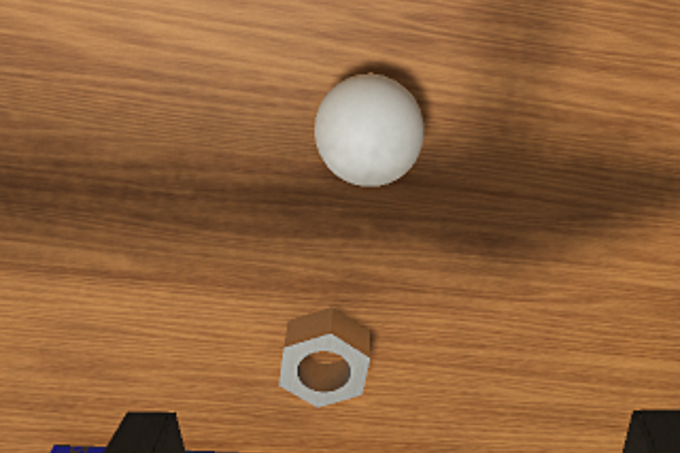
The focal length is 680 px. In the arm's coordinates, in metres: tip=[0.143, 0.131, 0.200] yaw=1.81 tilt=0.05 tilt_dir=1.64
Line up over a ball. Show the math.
Ball: at (368, 130)
Where the gripper would land: (384, 175)
Error right in the image ≈ -0.006 m
Error up in the image ≈ 0.033 m
Image right, in the arm's axes = (cos(yaw), sin(yaw)) = (cos(1.81), sin(1.81)) = (-0.237, 0.972)
Image up, in the arm's axes = (-sin(yaw), cos(yaw)) = (-0.972, -0.237)
Move = error right × image right + error up × image up = -0.006 × (-0.237, 0.972) + 0.033 × (-0.972, -0.237) = (-0.031, -0.014) m
Target = tip + move = (0.143, 0.131) + (-0.031, -0.014) = (0.112, 0.117) m
Length of the move = √((-0.031)² + (-0.014)²) = 0.034 m
Lined up already (within 0.02 m)? 0.034 ≥ 0.02, so no
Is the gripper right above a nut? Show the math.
Nut: at (317, 375)
Where the gripper would land: (384, 175)
Error right in the image ≈ -0.033 m
Error up in the image ≈ -0.098 m
Image right, in the arm's axes = (cos(yaw), sin(yaw)) = (cos(1.81), sin(1.81)) = (-0.237, 0.972)
Image up, in the arm's axes = (-sin(yaw), cos(yaw)) = (-0.972, -0.237)
Move = error right × image right + error up × image up = -0.033 × (-0.237, 0.972) + (-0.098) × (-0.972, -0.237) = (0.103, -0.009) m
Target = tip + move = (0.143, 0.131) + (0.103, -0.009) = (0.246, 0.122) m
Length of the move = √(0.103² + (-0.009)²) = 0.103 m
Lined up (within 0.02 m)? 0.103 ≥ 0.02, so no
